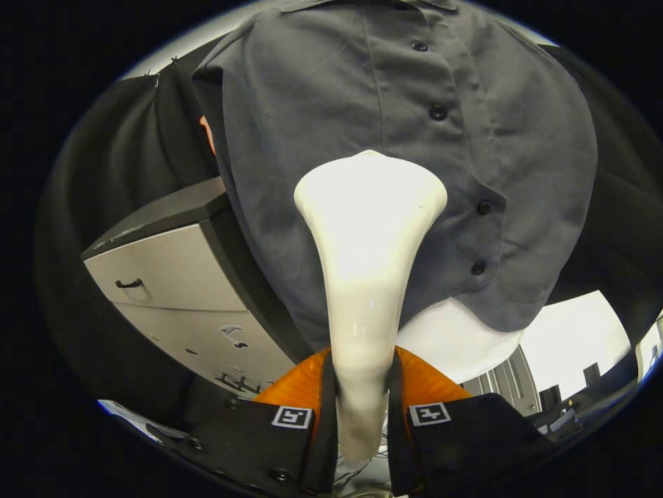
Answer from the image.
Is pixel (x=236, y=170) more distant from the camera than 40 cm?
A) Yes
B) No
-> B
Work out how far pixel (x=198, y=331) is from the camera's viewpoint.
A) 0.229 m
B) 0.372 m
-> B
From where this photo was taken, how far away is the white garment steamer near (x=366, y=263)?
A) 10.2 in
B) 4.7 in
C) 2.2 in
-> B
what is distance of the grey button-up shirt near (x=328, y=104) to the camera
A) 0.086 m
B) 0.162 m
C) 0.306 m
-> B
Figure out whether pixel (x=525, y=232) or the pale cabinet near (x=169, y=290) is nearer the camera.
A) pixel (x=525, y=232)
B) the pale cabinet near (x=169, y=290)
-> A
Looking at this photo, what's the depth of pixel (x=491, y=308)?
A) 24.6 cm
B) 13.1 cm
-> A
